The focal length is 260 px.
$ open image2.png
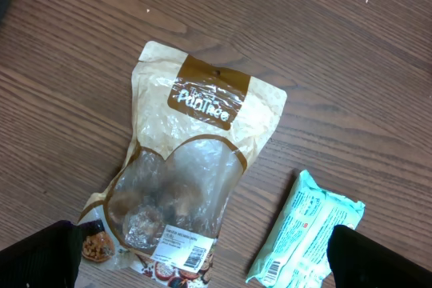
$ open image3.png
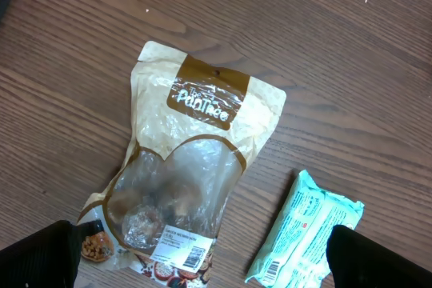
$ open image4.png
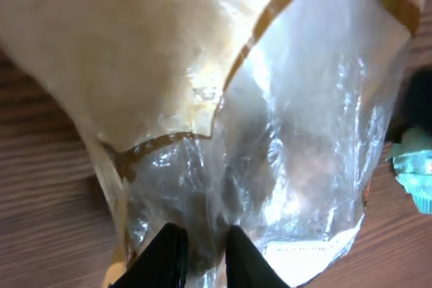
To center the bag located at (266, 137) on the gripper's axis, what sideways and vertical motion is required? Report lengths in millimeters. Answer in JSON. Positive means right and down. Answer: {"right_mm": 29, "down_mm": -24}
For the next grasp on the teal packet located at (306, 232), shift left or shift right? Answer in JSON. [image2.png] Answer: {"answer": "right"}
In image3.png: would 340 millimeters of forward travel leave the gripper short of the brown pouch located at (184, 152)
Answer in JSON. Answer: {"answer": false}
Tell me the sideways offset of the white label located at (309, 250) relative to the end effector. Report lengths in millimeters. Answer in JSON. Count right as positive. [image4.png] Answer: {"right_mm": 57}
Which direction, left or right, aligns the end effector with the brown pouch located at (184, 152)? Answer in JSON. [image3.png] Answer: {"answer": "left"}
